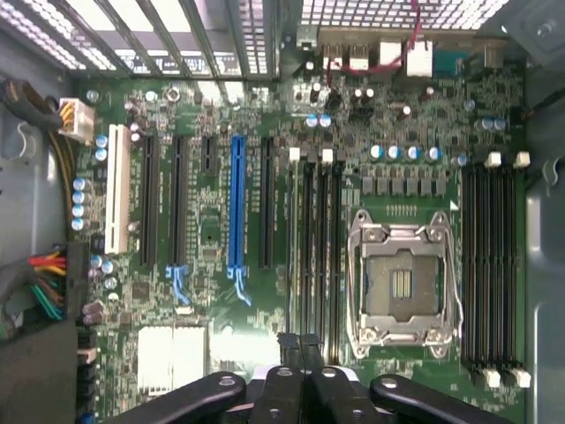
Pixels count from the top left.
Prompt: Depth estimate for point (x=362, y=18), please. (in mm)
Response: 202

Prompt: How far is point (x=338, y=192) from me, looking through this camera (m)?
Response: 0.245

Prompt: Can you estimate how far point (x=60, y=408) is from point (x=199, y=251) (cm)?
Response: 12.2

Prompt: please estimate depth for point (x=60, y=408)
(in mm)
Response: 201

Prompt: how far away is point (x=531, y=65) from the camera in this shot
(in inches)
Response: 9.6

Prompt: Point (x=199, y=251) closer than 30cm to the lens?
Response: Yes.

